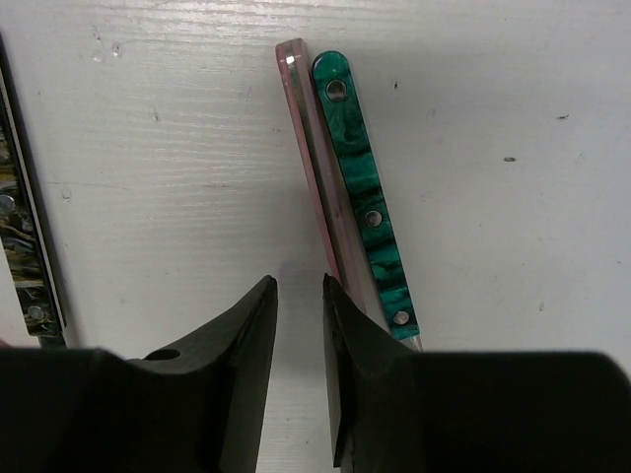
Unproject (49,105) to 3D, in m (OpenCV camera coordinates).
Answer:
(-0.090, -0.046, 0.128)

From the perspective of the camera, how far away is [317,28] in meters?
0.121

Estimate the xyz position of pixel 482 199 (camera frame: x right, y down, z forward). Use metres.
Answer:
(0.065, -0.017, 0.149)

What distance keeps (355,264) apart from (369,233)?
0.051 ft

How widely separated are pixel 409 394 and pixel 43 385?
3.2cm

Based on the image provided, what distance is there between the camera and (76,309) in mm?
165

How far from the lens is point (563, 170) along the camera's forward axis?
14.5 centimetres

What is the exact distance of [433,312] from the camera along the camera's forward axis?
0.173m

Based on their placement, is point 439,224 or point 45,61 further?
point 439,224

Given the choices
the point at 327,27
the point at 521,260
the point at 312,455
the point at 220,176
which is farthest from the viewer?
the point at 312,455

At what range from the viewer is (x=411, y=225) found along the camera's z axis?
0.153 m

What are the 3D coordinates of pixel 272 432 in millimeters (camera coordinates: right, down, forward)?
(-23, 101, 204)

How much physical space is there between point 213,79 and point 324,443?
18.8cm

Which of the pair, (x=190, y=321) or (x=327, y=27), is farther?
(x=190, y=321)

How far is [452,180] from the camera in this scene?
5.72 inches

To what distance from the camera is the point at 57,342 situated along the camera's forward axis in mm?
159

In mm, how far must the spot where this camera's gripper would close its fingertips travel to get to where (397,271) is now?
40

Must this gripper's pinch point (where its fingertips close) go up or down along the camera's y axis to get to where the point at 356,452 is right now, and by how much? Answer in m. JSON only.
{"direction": "down", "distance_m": 0.022}

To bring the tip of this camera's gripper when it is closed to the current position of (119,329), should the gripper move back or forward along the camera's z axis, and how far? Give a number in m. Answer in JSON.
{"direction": "forward", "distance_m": 0.022}

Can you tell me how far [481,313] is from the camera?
17.4cm

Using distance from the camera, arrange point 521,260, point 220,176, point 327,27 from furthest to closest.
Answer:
point 521,260 → point 220,176 → point 327,27

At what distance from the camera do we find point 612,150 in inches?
5.59

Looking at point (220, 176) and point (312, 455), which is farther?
point (312, 455)

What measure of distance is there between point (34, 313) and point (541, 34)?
0.211m

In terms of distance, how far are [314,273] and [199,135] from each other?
7.0cm

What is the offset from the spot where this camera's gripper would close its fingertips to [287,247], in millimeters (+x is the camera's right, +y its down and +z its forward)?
(-5, -14, 6)

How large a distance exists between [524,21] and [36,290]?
198 millimetres
